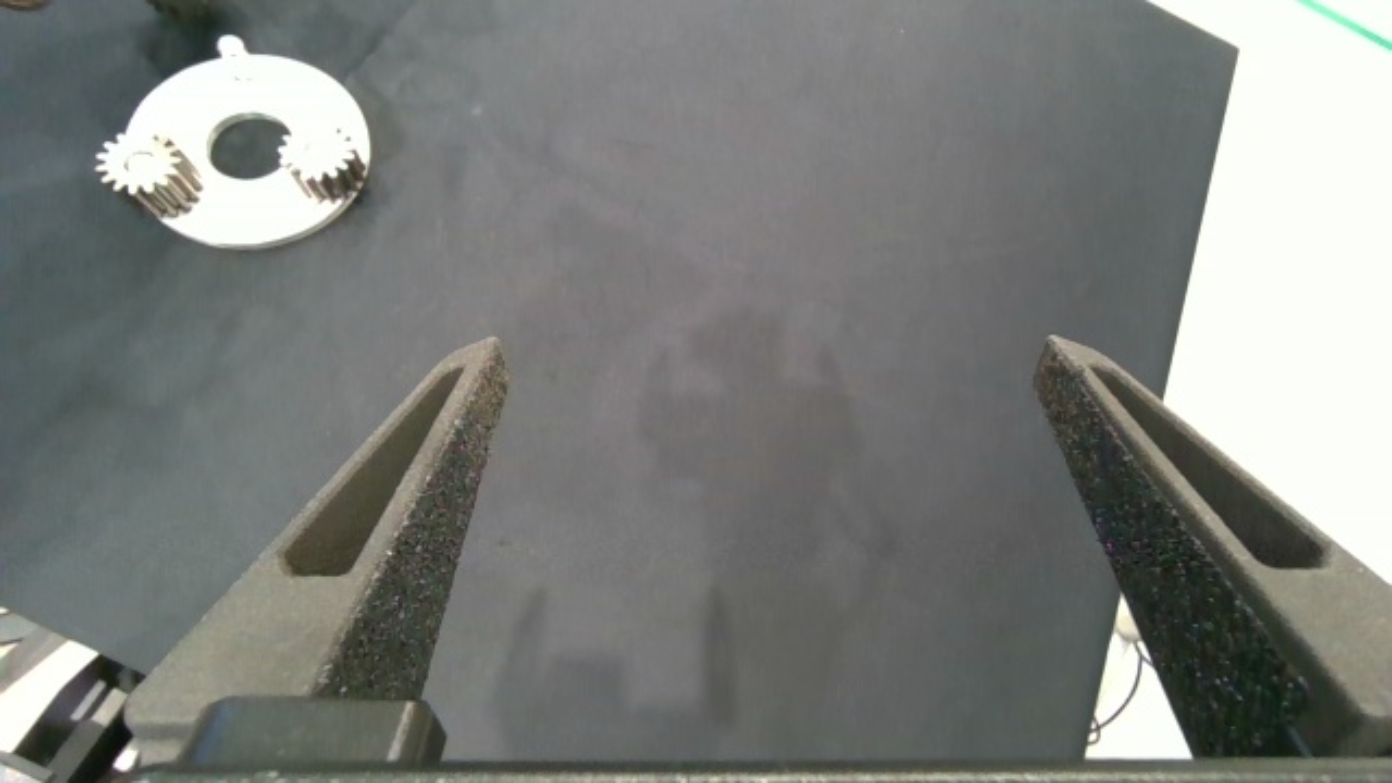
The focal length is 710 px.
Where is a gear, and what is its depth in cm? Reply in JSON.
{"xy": [146, 170], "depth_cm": 41.3}
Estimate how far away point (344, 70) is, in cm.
48.1
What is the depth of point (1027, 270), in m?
0.524
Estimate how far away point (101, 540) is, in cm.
37.2
